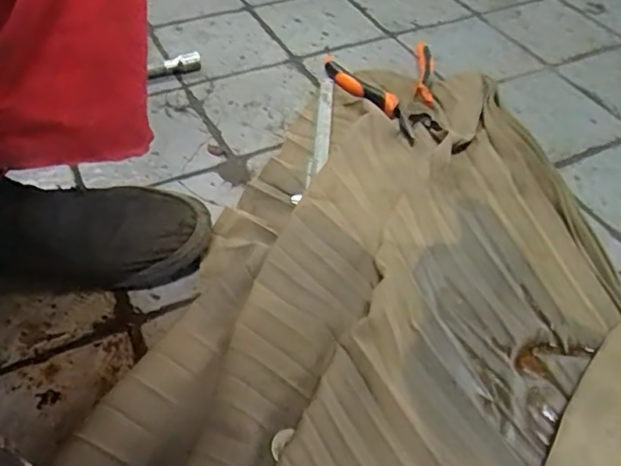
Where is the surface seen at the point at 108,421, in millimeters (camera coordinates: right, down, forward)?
(-144, 134, 402)

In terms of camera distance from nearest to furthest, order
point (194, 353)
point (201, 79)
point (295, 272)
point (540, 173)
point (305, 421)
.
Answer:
point (305, 421)
point (194, 353)
point (295, 272)
point (540, 173)
point (201, 79)

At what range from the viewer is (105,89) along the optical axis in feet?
1.325

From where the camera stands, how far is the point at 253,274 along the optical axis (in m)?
0.489

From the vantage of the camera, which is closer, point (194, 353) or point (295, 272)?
point (194, 353)

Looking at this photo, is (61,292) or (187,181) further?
(187,181)

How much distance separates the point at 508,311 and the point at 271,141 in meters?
0.305

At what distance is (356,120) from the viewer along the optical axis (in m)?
0.630

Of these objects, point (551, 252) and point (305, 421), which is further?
point (551, 252)

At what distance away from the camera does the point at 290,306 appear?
469mm

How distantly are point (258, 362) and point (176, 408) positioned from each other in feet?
0.222

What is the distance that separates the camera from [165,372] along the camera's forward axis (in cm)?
42.6

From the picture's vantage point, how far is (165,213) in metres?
0.490

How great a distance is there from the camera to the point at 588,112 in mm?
661

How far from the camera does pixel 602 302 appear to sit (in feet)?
1.585

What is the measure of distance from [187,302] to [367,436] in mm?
187

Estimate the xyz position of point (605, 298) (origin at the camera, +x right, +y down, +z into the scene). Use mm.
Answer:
(247, 55, 486)

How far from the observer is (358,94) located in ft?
2.211

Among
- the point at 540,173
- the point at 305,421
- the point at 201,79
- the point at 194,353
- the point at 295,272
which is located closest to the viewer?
the point at 305,421

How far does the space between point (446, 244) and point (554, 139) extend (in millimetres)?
210

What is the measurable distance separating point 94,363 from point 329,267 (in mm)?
208

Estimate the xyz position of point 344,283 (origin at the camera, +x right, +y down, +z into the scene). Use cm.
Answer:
(2.9, 4.4, 49.4)

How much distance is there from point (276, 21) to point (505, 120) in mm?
358
